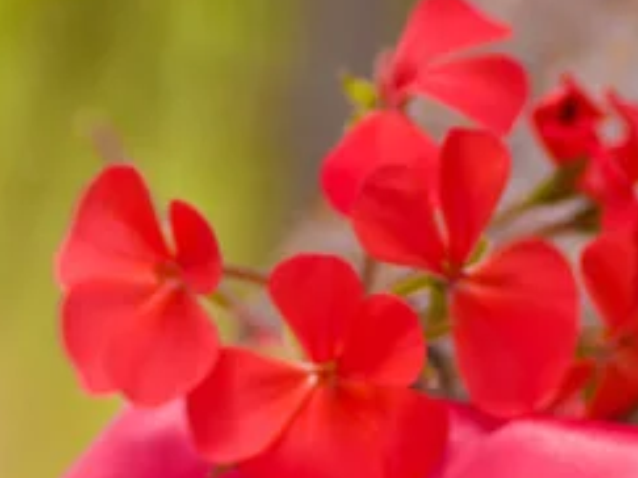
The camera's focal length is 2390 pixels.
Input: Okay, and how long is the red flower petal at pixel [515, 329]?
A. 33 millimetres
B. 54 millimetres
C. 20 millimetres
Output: C.
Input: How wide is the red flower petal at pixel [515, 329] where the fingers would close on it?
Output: 15 millimetres
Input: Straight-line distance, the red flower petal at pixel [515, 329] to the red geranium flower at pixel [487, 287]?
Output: 6 millimetres
